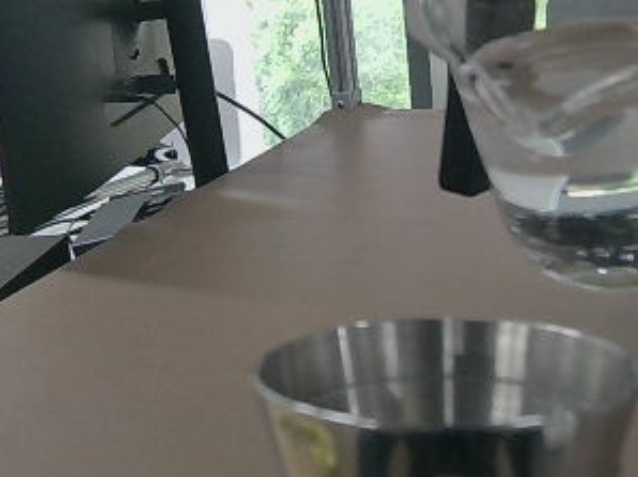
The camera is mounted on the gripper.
depth to the surface at (469, 281): 77.5 cm
distance camera to the surface at (28, 185): 90.4 cm
the surface at (103, 351) depth estimate: 72.6 cm
camera depth of the surface at (587, 371): 14.4 cm
real distance the surface at (103, 351) to the surface at (587, 371): 61.6 cm
z offset the surface at (268, 170) from the surface at (210, 403): 48.8 cm
Distance (the surface at (28, 185), the surface at (469, 281)): 40.7 cm
